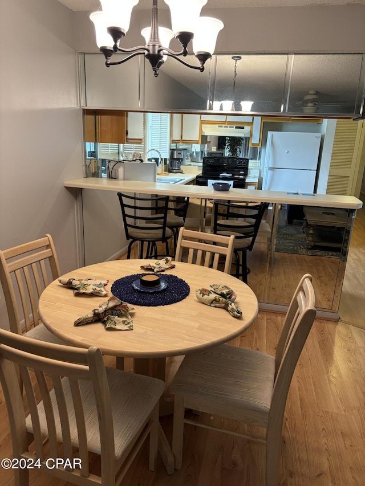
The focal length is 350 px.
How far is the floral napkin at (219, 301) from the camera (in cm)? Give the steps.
Edge pixels: (195, 291), (242, 312)
Physical size ≈ 23.2 cm
Size in the image = √((242 - 195)² + (312 - 291)²) = 51 px
Depth = focal length × physical size / size in the image = 350 × 23.2 / 51 = 159.2 cm
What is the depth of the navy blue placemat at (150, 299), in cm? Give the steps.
Edge pixels: (110, 289), (190, 291)
Physical size ≈ 38.1 cm
Size in the image = √((190 - 110)² + (291 - 289)²) = 80 px
Depth = focal length × physical size / size in the image = 350 × 38.1 / 80 = 166.7 cm
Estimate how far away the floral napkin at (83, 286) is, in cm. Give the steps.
Edge pixels: (58, 281), (107, 284)
Physical size ≈ 23.9 cm
Size in the image = √((107 - 58)² + (284 - 281)²) = 49 px
Depth = focal length × physical size / size in the image = 350 × 23.9 / 49 = 170.7 cm
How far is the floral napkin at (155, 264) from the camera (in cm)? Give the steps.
Edge pixels: (141, 268), (171, 259)
Physical size ≈ 18.7 cm
Size in the image = √((171 - 141)² + (268 - 259)²) = 31 px
Depth = focal length × physical size / size in the image = 350 × 18.7 / 31 = 211.1 cm
